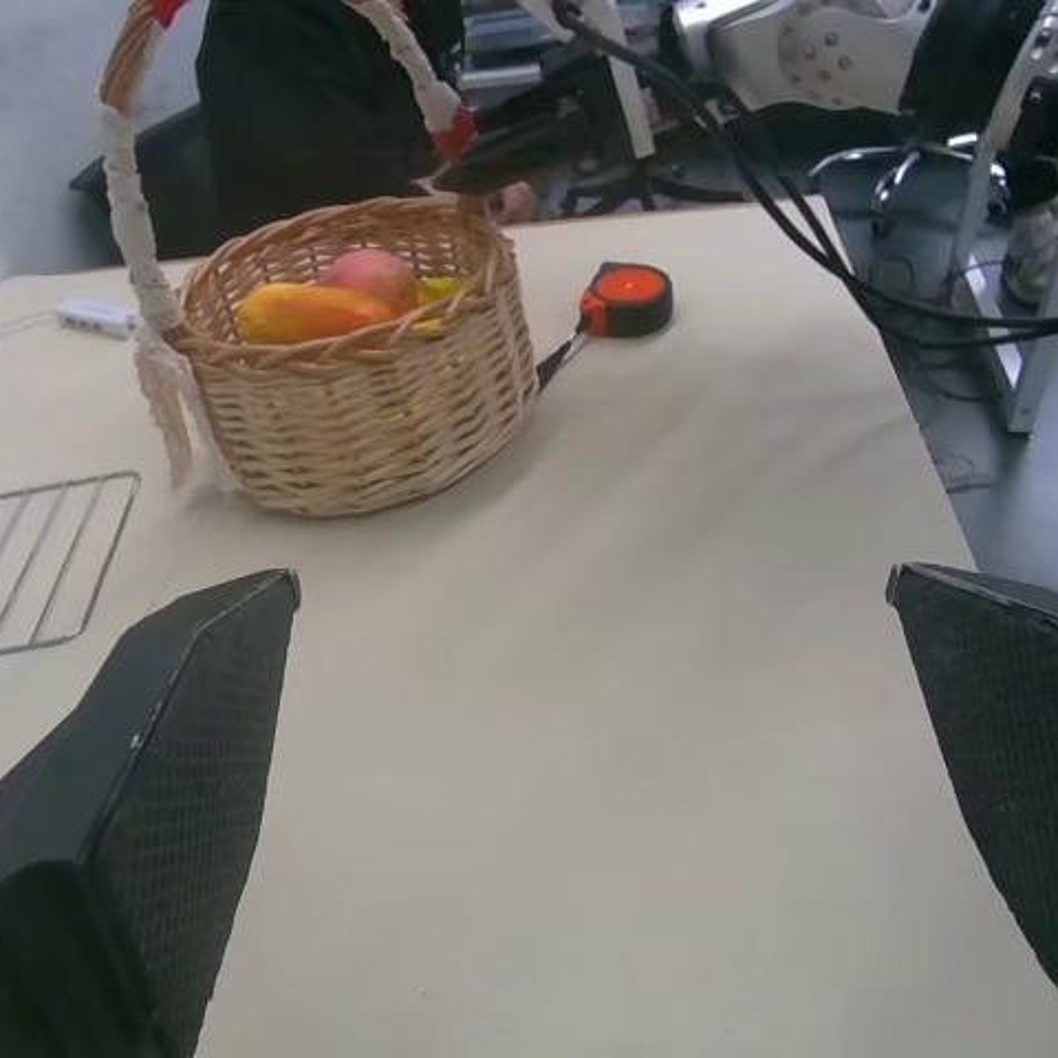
gripper opening for the round red-orange tape measure: 0.063m
distance camera to the round red-orange tape measure: 0.581m
estimated depth of the basket: 0.440m
